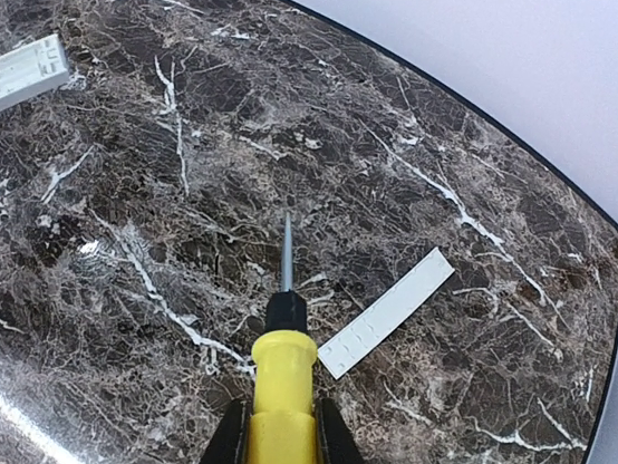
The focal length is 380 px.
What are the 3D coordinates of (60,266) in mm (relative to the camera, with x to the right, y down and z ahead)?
(-205, 30, 270)

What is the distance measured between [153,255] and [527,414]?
1.263 ft

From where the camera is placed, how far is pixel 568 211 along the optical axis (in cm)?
41.2

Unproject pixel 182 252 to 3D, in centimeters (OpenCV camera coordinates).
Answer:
(-10.2, 1.7, 29.8)

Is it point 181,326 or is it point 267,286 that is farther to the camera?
point 267,286

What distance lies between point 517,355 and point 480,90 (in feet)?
1.025

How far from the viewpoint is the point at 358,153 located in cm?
36.5

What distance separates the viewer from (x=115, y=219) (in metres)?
0.293

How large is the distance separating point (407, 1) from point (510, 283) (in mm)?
331

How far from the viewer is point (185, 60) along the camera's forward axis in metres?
0.360

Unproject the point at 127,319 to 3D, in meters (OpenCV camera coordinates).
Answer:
(-0.141, 0.070, 0.271)

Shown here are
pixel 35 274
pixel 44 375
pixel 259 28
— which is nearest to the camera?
pixel 44 375

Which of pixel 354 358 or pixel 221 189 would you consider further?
pixel 221 189

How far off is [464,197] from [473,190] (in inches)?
0.68

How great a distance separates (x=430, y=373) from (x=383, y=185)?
6.98 inches

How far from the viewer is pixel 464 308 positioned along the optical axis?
33.6 centimetres

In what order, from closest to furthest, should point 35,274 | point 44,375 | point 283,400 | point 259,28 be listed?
point 283,400
point 44,375
point 35,274
point 259,28

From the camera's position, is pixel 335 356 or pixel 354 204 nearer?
pixel 335 356

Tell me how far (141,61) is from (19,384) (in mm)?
333

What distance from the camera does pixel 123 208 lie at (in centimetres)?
29.8

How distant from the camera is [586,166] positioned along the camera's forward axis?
16.58 inches

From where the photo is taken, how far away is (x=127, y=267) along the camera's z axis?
0.284 m

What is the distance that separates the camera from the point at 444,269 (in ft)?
1.119
